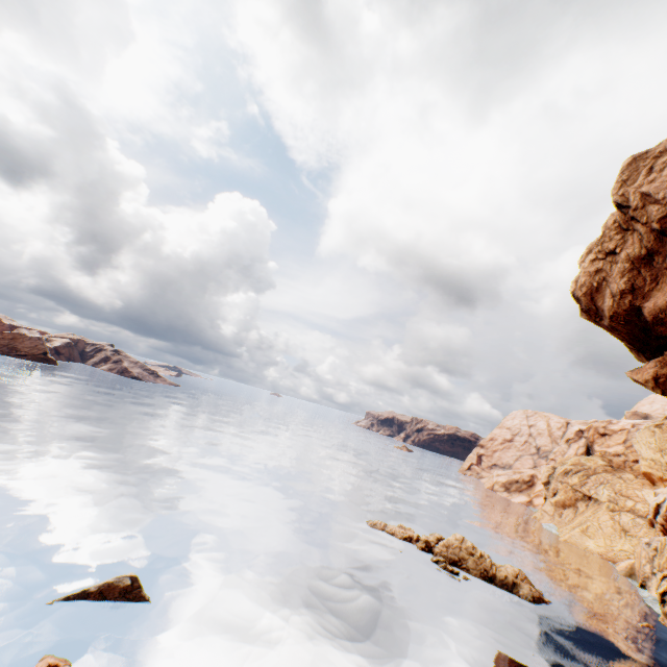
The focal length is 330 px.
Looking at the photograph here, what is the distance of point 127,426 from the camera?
173 feet

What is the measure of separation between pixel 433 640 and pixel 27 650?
2060 centimetres

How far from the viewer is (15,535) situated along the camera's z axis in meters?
19.7

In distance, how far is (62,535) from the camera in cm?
2094

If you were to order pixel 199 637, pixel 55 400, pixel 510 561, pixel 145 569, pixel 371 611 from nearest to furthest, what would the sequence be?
1. pixel 199 637
2. pixel 145 569
3. pixel 371 611
4. pixel 510 561
5. pixel 55 400

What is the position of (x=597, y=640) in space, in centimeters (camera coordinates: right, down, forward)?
(2055, 2387, 2594)

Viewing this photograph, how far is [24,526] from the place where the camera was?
20766 mm

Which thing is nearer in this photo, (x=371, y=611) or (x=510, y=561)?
(x=371, y=611)

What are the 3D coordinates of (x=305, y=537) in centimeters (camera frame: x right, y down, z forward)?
(-250, 1842, 3016)

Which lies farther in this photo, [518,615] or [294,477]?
[294,477]

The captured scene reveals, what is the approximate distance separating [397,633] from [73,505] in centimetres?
2423

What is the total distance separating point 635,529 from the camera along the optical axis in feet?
174

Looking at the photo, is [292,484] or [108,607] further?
[292,484]

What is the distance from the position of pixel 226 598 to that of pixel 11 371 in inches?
3366

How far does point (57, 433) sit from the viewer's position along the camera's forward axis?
40469 millimetres

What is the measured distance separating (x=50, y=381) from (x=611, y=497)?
379 ft

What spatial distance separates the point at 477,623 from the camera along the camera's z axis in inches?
934

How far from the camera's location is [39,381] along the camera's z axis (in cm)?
7050

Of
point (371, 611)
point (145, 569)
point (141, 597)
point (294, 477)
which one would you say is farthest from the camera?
point (294, 477)

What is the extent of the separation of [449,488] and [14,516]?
7668 cm

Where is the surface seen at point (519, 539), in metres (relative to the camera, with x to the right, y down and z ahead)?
(27.42, 30.34, 49.16)

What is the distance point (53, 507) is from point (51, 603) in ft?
35.4

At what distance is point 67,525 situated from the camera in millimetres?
22078
